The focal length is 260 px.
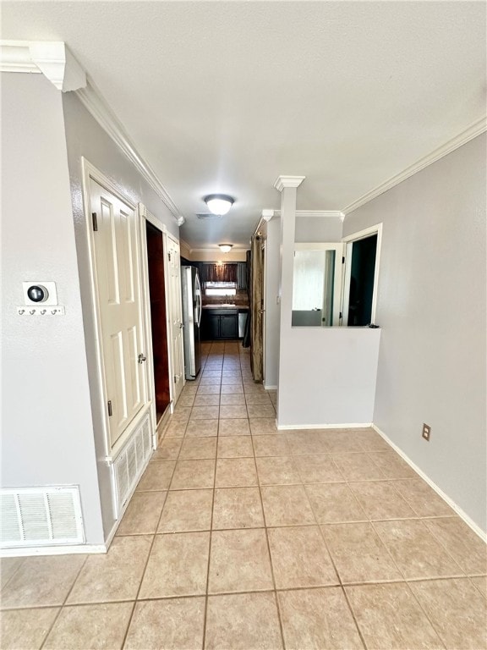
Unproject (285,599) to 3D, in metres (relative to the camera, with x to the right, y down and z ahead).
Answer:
(0.19, 1.26, 1.20)

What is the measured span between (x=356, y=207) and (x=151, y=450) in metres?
3.32

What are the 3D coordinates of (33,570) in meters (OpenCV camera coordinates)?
(-1.07, 1.25, 1.33)

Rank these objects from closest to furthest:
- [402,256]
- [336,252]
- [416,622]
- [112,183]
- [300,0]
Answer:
[300,0] < [416,622] < [112,183] < [402,256] < [336,252]

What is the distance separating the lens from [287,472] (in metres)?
2.03

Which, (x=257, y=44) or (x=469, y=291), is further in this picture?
(x=469, y=291)

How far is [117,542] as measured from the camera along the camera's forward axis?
1477 millimetres

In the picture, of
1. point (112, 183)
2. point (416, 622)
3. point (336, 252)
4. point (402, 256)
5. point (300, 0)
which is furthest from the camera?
point (336, 252)

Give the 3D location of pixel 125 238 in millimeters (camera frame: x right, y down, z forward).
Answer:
(-809, -594, 1786)

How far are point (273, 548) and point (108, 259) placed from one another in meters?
1.88

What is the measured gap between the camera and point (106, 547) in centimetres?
144

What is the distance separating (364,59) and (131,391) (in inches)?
85.8

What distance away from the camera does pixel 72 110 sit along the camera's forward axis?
118cm

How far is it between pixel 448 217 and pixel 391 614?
2.22 m

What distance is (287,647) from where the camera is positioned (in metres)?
1.04

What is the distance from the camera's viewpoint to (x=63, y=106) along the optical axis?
3.66 ft

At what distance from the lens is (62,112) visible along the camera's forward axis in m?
1.11

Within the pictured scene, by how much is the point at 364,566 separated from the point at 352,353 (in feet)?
5.30

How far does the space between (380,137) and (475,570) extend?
250 centimetres

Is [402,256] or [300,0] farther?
[402,256]

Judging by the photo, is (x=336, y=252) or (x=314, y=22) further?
(x=336, y=252)

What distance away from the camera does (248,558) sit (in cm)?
138

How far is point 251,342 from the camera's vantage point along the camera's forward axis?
13.3 ft
